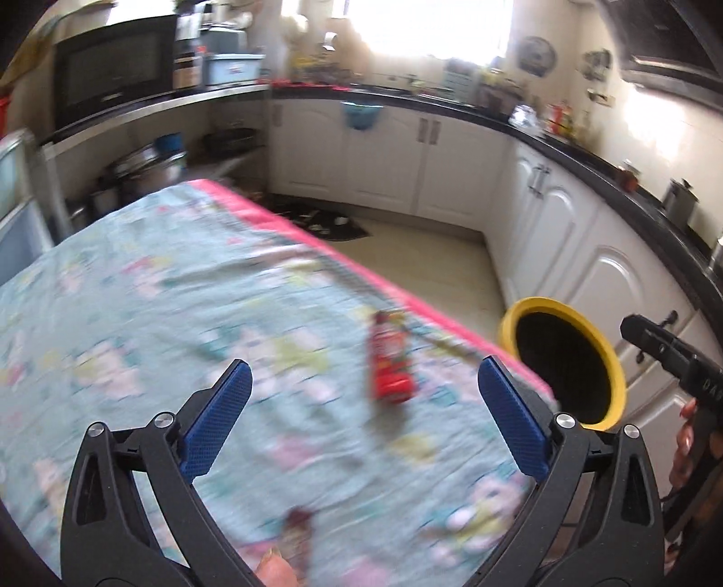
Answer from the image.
Q: From the camera's point of view, is pixel (436, 191) more than 90 cm away? Reply YES or NO.
A: YES.
Q: Pixel (436, 191) from pixel (422, 142), distance? Tell me briefly.
A: roughly 28.0 cm
Q: Which is nearest the camera out of pixel (482, 224) and pixel (304, 102)? Tell me briefly.
A: That would be pixel (304, 102).
Q: What's the camera-distance offset of pixel (422, 142) beyond pixel (360, 318)? Tell me briefly.
A: By about 93.6 cm.
Q: Find the depth of pixel (422, 464). Tell me briefly.
A: Roughly 18.5 cm.
Q: How far is pixel (485, 128) from me, looking through this camera? Tell me briefly.
A: It's about 111.1 cm away.
Q: Compute the norm of the vector from pixel (304, 102) to pixel (485, 128). Tell me briefly.
A: approx 92.5 cm
